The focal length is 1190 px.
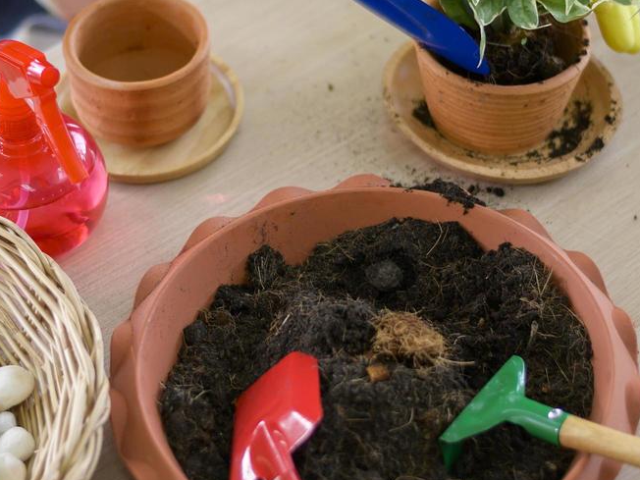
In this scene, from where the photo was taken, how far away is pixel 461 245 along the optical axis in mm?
927

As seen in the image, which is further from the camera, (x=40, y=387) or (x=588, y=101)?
(x=588, y=101)

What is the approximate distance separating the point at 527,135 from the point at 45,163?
0.40m

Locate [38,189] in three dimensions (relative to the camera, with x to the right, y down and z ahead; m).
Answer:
(-0.22, -0.04, 0.95)

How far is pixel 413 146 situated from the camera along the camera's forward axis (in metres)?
1.06

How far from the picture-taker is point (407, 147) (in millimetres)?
1060

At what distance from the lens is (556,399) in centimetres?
84

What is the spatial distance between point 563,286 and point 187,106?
1.18 ft

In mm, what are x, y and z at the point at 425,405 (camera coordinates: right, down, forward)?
(72, 113, 817)

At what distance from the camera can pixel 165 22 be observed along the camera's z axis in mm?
1051

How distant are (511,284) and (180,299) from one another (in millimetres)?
247

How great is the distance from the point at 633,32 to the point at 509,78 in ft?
0.50

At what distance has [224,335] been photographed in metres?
0.89

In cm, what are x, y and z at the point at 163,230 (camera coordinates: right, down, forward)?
(-13, -1, 101)

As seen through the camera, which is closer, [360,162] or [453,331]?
[453,331]

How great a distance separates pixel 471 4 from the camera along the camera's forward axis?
927 mm

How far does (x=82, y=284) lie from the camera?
3.19 ft

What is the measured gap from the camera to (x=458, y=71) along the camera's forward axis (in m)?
1.00

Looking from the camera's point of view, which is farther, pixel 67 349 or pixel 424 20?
pixel 424 20

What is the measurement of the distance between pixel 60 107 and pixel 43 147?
0.54 feet

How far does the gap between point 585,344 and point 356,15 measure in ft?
1.49
